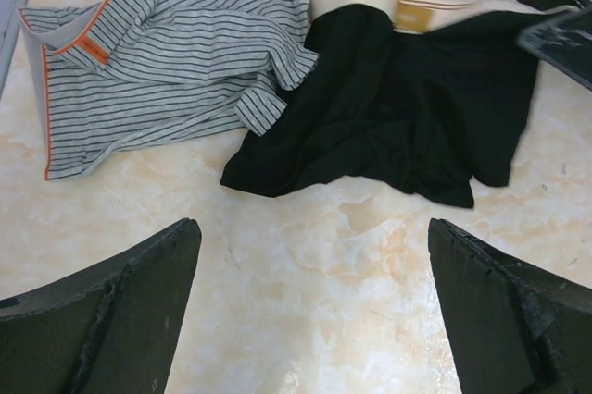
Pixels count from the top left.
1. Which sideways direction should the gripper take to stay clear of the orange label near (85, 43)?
right
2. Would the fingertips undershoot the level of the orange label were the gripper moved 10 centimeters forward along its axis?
yes
